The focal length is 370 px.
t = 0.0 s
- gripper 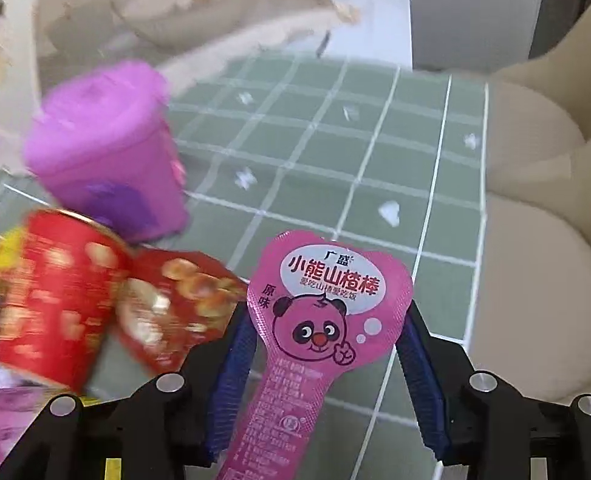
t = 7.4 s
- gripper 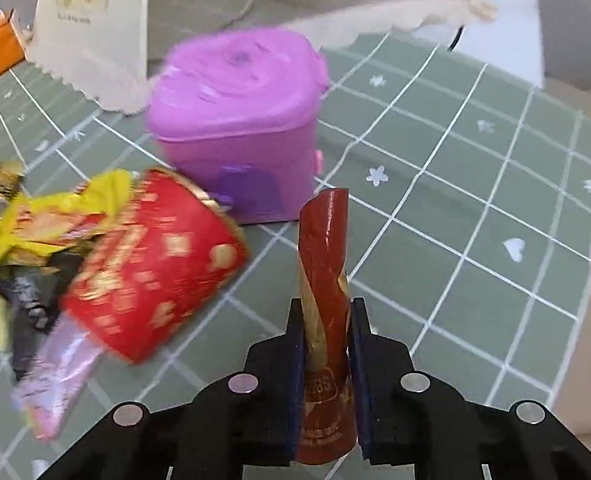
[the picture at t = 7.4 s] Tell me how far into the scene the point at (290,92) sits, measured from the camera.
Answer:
approx. 15.2 cm
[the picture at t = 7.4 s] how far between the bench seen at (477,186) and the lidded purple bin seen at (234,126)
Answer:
approx. 16.7 cm
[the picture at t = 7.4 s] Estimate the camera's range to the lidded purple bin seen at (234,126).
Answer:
approx. 15.1 cm
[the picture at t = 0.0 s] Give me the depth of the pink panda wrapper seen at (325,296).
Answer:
approx. 11.4 cm
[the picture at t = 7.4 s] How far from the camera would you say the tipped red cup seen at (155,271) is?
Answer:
approx. 15.5 cm
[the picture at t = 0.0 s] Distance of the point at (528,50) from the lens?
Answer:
approx. 144.1 cm
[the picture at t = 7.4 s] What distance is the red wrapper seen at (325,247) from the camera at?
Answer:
approx. 11.3 cm
